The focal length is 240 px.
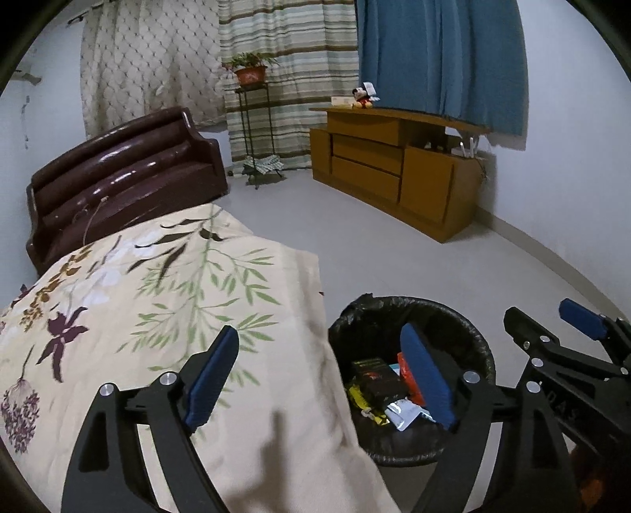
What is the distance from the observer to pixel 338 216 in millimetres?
1579

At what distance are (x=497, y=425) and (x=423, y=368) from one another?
80.9cm

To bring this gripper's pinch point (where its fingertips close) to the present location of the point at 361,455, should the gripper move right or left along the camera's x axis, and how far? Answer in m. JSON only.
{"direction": "right", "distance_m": 0.031}

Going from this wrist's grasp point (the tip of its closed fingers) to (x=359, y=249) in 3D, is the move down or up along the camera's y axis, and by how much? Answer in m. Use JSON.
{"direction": "up", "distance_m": 0.122}

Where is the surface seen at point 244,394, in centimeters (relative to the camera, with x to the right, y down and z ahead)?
(-5.3, 9.0, 14.8)

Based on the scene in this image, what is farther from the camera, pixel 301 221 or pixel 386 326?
pixel 301 221

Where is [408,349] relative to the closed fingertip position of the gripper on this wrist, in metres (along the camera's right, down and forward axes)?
(0.042, 0.005, -0.026)

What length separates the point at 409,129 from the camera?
114.2cm

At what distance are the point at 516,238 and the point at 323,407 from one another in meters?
1.759

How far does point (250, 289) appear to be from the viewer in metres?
0.227

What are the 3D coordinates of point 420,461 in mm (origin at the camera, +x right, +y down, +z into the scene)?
(106, 205, 175)

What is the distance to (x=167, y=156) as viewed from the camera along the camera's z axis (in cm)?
178.9

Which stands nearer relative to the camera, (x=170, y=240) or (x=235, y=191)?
(x=170, y=240)

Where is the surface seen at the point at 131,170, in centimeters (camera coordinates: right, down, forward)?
(-170.2, -86.3, 157.6)

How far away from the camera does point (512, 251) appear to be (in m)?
1.204

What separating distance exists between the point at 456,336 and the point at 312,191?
1783 millimetres

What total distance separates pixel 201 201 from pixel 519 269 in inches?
93.99

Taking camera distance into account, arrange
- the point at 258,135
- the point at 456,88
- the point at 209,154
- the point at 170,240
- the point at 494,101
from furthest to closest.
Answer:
the point at 258,135, the point at 209,154, the point at 456,88, the point at 494,101, the point at 170,240

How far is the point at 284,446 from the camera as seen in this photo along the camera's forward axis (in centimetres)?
12.0

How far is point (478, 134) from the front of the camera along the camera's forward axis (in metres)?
1.121

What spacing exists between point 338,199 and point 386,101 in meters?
0.954

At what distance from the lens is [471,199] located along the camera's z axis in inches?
49.76

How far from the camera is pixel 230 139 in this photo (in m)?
2.211

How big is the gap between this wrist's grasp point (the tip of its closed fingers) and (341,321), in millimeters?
219

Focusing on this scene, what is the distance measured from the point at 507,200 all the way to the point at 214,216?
5.586 feet

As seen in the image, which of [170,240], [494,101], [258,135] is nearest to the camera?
[170,240]

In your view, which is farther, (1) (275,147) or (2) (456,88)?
(1) (275,147)
